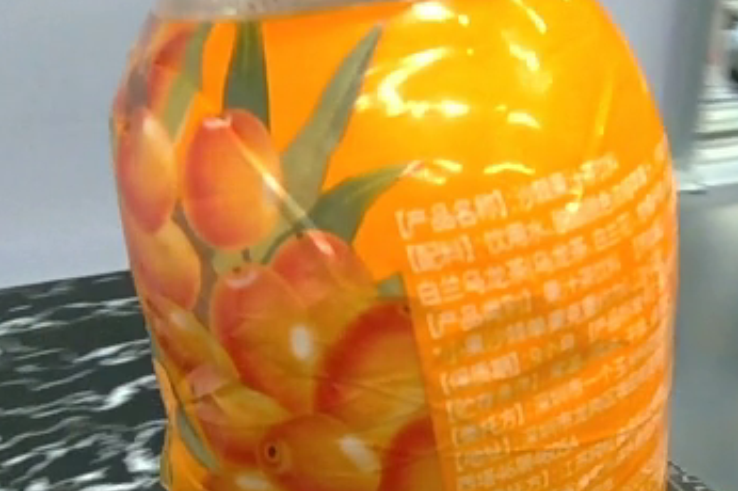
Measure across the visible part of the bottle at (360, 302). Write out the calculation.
Actual size ≈ 5.5 cm
Edge pixels: (144, 313), (674, 287)
Apparent size = √((674 - 144)² + (313 - 287)²) = 531 px
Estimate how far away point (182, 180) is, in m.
0.074
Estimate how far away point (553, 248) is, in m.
0.074
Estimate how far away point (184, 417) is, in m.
0.085
